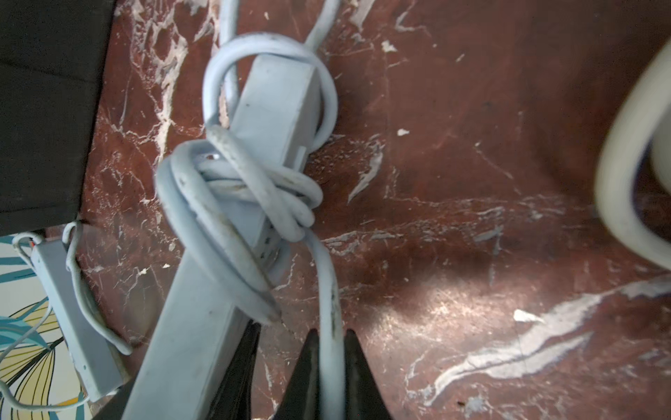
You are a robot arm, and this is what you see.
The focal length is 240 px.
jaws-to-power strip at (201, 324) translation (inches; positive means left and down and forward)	[+1.9, -0.5, -0.1]
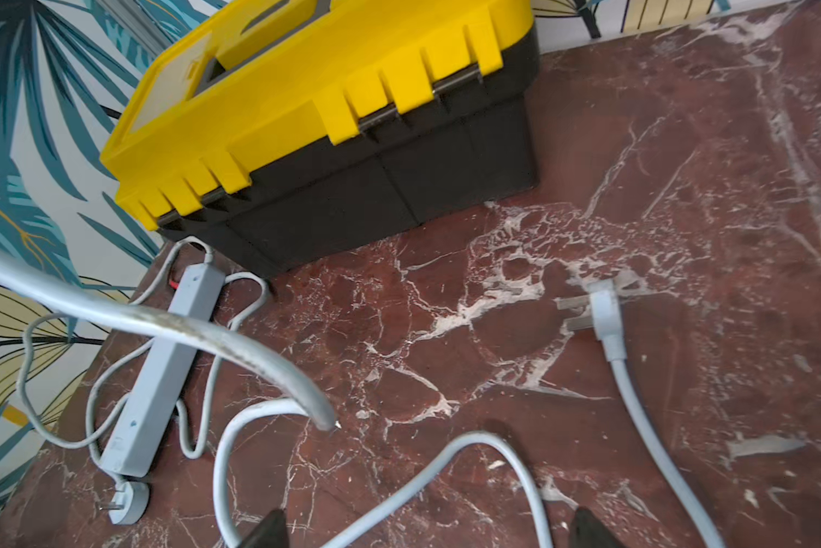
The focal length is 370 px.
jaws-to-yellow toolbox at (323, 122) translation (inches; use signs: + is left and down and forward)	[+2.8, -3.4, +8.5]
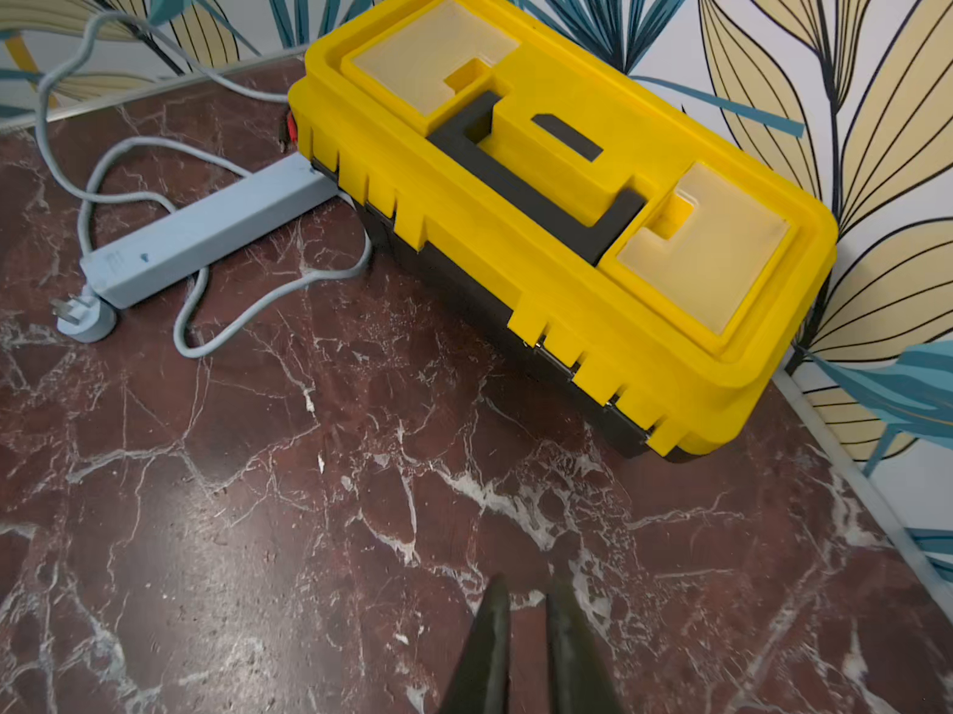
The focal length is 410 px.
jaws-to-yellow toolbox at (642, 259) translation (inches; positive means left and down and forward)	[-2.5, -1.3, +6.6]
